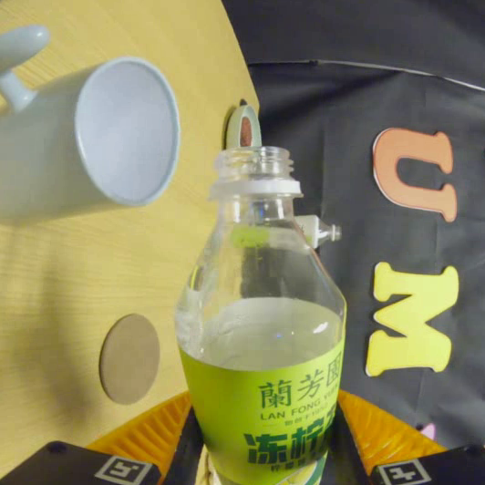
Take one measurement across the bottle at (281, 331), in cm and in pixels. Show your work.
Actual span ≈ 5.8 cm
Edges: (176, 331), (344, 331)
Span in pixels = 344 − 176 = 168 px
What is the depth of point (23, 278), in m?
0.148
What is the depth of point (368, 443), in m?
0.088
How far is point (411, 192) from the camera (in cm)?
71.4
